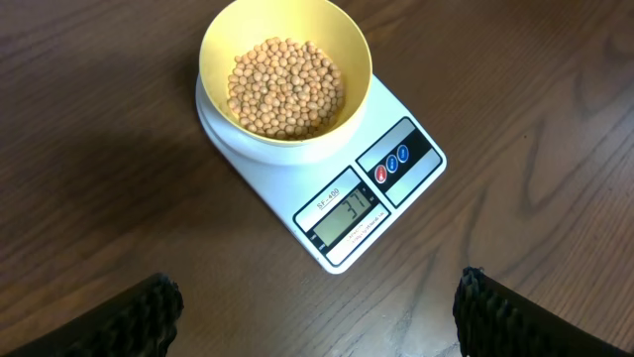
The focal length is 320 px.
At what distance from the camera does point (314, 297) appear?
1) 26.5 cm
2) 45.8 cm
1) 26.5 cm
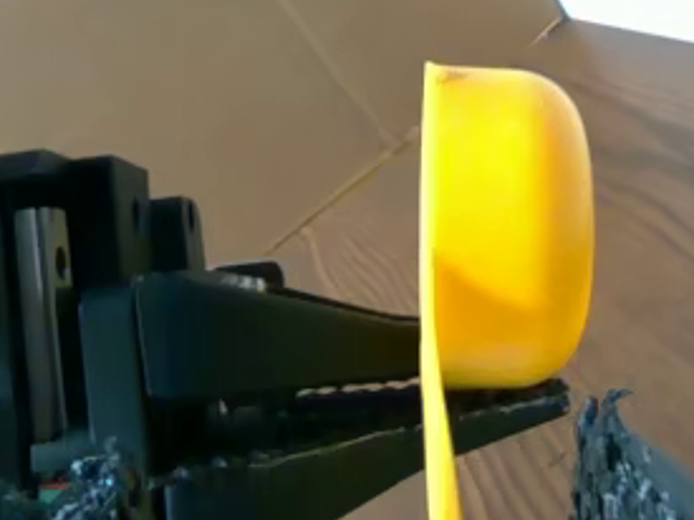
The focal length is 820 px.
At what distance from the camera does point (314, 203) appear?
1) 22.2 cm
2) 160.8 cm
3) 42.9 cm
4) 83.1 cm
4) 83.1 cm
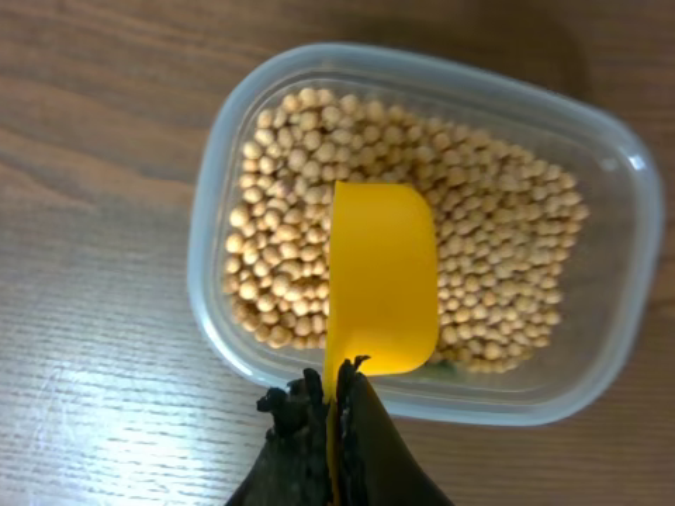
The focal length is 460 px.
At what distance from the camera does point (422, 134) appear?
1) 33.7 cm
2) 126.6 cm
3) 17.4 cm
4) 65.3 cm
3) 17.4 cm
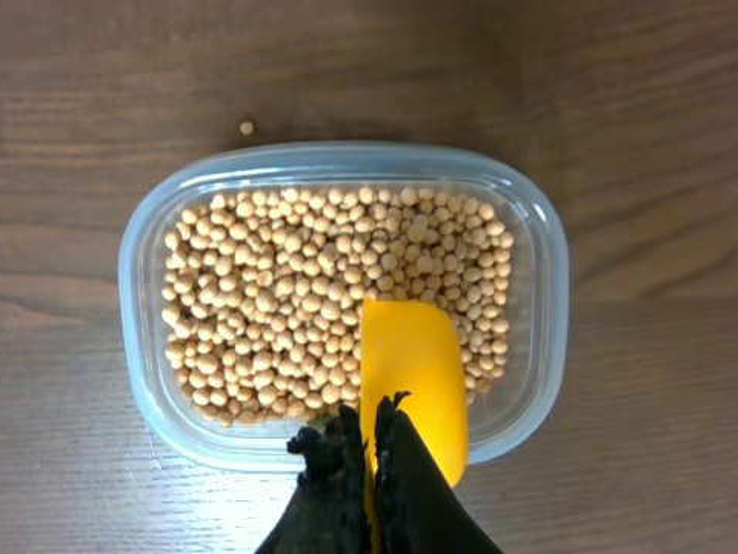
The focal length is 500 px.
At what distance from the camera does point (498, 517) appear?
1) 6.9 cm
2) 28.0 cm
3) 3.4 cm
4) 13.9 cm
2) 28.0 cm
